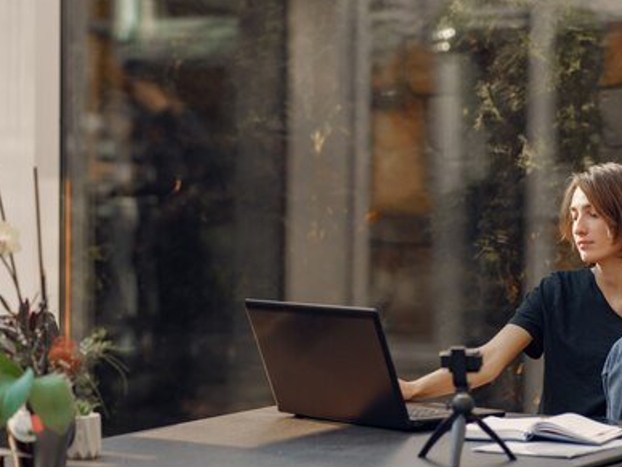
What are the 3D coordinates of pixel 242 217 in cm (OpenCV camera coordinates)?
(-23, -5, 552)

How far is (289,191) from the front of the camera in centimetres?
544

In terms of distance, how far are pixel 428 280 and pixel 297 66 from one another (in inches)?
34.3

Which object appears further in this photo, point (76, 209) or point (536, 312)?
point (76, 209)

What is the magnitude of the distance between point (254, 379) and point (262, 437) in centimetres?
244

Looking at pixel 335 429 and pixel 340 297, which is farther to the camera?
pixel 340 297

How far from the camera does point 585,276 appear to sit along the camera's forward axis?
3892 millimetres

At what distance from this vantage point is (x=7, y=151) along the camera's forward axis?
19.0ft

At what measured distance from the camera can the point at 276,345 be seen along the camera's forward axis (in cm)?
324

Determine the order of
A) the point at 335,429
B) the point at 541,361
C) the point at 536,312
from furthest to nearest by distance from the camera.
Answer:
the point at 541,361, the point at 536,312, the point at 335,429

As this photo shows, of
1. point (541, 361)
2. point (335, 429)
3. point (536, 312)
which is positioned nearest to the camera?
point (335, 429)

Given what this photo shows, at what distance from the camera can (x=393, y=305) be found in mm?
5183

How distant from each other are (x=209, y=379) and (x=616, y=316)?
2122 millimetres

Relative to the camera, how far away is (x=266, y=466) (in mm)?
2773

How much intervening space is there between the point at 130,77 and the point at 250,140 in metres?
0.53

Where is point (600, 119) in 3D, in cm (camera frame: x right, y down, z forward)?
(85, -33, 479)

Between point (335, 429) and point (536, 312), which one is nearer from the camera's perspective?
point (335, 429)

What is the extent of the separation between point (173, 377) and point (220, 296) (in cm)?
33

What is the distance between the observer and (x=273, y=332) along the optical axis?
3.23 metres

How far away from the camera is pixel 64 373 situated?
2705 mm

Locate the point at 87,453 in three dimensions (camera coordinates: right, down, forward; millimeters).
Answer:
(-390, 383, 2883)

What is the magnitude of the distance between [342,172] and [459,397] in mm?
2568

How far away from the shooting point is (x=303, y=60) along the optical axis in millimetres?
5420
